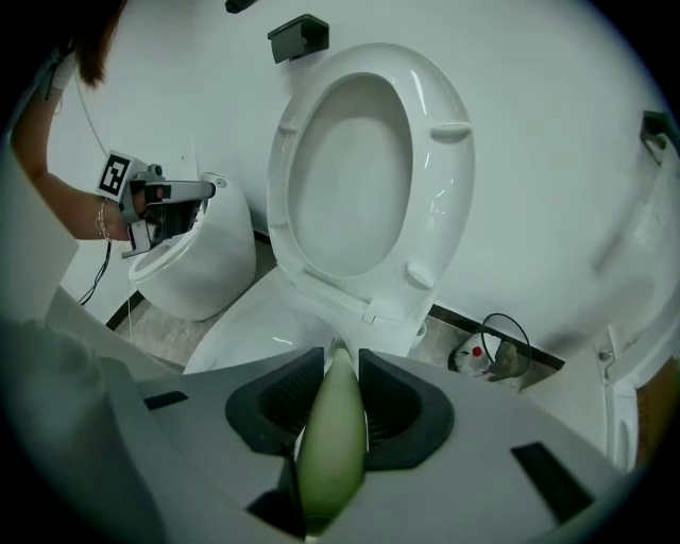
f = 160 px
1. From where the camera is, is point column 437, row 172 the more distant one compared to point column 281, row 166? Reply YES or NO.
NO
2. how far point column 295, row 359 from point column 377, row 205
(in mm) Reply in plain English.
Around 246 millimetres, point to point.
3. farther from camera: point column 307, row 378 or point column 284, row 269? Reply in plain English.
Point column 284, row 269.
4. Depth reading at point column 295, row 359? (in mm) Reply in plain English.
84 millimetres.
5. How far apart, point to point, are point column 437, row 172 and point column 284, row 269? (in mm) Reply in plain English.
They're about 342 millimetres apart.
